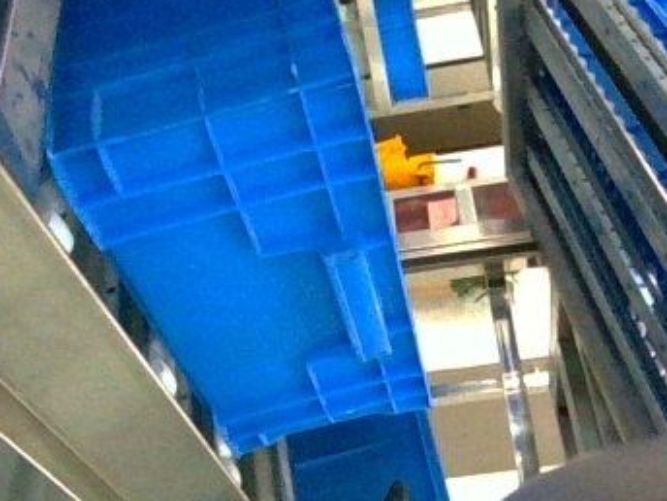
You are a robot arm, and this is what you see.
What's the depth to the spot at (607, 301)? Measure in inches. 46.7 in.
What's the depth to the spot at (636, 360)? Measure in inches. 42.3 in.
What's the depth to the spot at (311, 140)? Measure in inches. 16.2 in.
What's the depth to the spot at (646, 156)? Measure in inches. 40.3 in.
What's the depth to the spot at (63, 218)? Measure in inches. 16.4 in.
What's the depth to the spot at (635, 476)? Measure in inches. 3.1 in.
